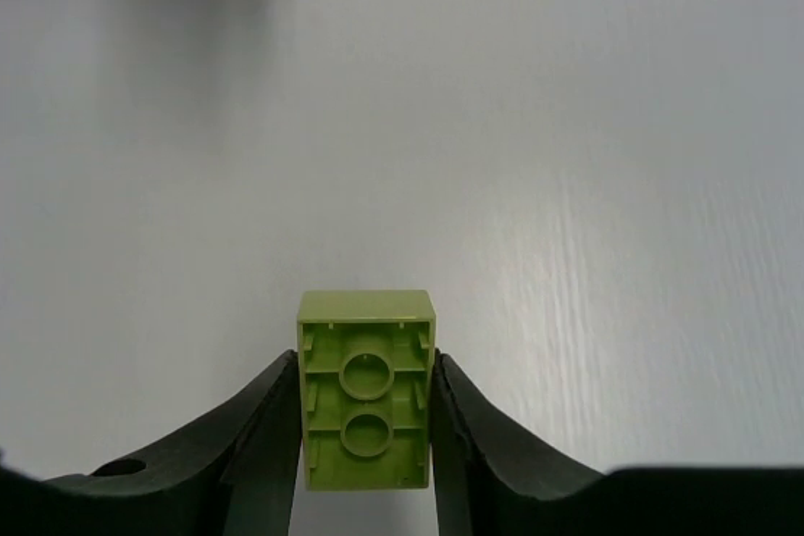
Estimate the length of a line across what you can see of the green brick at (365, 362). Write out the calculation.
Actual span ≈ 4.8 cm
Edges: (365, 291), (365, 488)
Span in pixels = 488 - 291 = 197 px
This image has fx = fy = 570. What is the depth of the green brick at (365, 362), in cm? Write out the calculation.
Depth = focal length · actual span / span in pixels = 570 · 4.8 / 197 = 13.9 cm
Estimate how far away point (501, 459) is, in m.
0.08
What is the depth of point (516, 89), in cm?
31.5
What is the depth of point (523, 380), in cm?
29.0
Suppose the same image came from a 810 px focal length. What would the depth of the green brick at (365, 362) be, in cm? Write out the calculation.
Depth = focal length · actual span / span in pixels = 810 · 4.8 / 197 = 19.7 cm
